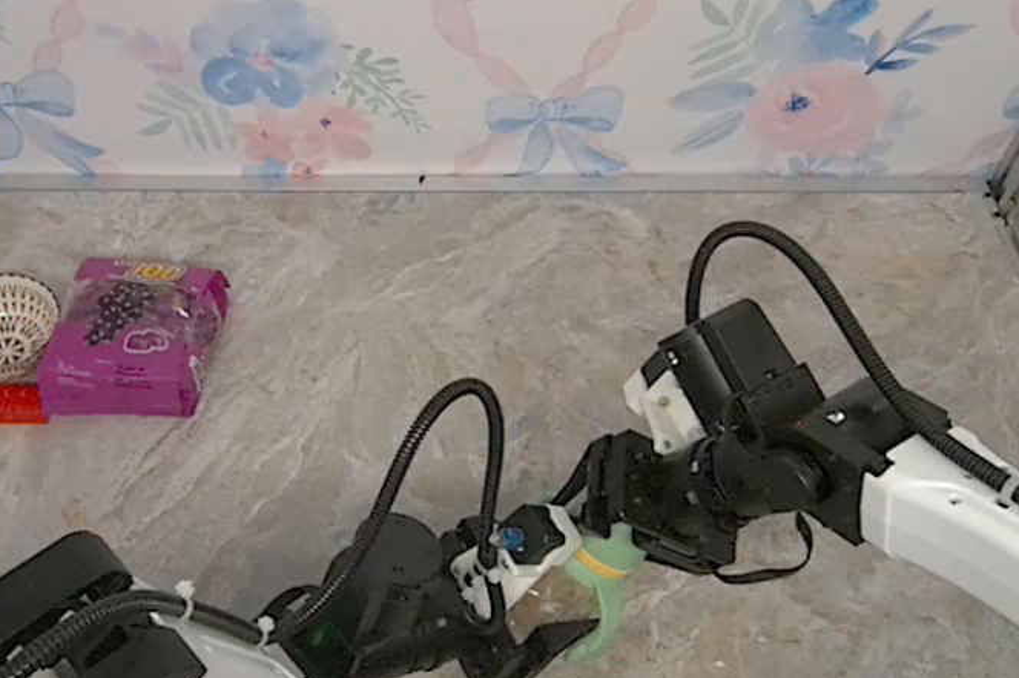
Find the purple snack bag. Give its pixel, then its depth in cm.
(131, 335), 102.3 cm
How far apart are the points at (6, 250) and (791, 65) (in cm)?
82.5
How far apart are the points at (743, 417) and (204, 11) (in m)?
0.692
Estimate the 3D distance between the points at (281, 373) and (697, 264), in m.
0.454
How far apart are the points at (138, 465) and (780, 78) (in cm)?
74.5
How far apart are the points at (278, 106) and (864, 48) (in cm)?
59.7
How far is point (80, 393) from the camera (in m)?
1.015
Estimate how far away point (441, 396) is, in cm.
66.7
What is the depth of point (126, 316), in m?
1.036
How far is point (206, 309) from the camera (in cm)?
106.6
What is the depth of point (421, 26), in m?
1.125
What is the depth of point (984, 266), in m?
1.178
